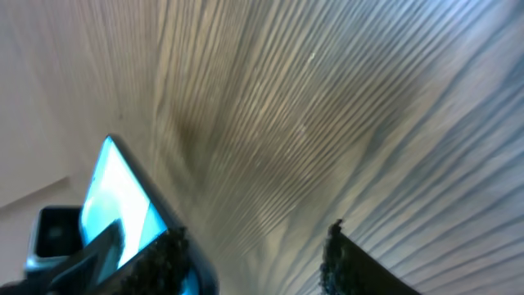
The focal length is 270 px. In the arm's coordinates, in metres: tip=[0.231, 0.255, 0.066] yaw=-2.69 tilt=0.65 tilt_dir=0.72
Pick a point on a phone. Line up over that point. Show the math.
Phone: at (111, 207)
Spot straight below the gripper: (343, 146)
Error right in the image ≈ -0.106 m
Error up in the image ≈ -0.041 m
Image right, in the arm's axes = (cos(yaw), sin(yaw)) = (cos(-2.69), sin(-2.69)) = (-0.900, -0.436)
Image up, in the arm's axes = (-sin(yaw), cos(yaw)) = (0.436, -0.900)
Move = error right × image right + error up × image up = -0.106 × (-0.900, -0.436) + (-0.041) × (0.436, -0.900) = (0.078, 0.083) m
Target = tip + move = (0.231, 0.255) + (0.078, 0.083) = (0.309, 0.338) m
Distance to move = √(0.078² + 0.083²) = 0.114 m
Lined up before the move (within 0.02 m)? 0.114 ≥ 0.02, so no
